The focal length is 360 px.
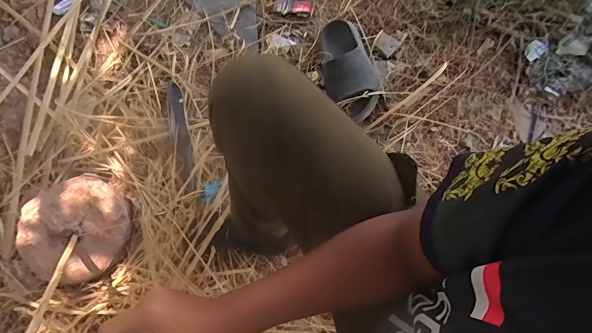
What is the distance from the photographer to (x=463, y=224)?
27.1cm

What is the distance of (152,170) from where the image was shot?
2.772ft

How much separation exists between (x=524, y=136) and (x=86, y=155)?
0.986m

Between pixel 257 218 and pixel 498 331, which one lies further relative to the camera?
pixel 257 218

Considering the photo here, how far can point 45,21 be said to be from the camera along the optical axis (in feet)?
3.156

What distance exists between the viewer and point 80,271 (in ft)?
2.341

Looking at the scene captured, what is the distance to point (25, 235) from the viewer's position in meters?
0.712

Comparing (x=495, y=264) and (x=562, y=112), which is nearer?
(x=495, y=264)

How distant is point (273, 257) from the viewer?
79.8 centimetres

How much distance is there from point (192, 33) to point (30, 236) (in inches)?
23.86

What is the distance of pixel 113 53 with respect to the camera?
3.065 ft

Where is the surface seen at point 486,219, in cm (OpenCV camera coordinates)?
(13.3, 3.7, 25.0)

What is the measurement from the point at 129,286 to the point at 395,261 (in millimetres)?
616

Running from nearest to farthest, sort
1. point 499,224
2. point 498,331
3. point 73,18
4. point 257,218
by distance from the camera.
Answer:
point 498,331
point 499,224
point 257,218
point 73,18

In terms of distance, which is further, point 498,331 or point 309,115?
point 309,115

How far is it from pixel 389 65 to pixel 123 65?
2.202 ft

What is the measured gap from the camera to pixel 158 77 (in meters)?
0.910

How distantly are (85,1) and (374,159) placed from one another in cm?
98.2

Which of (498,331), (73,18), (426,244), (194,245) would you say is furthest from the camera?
(73,18)

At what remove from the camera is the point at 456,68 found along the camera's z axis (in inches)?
33.57

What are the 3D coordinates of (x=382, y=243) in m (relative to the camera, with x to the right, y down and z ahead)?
(0.091, 0.081, 0.378)

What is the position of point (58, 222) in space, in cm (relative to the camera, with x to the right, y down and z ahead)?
(-48.4, 11.4, 73.1)

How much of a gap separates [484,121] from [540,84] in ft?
0.502
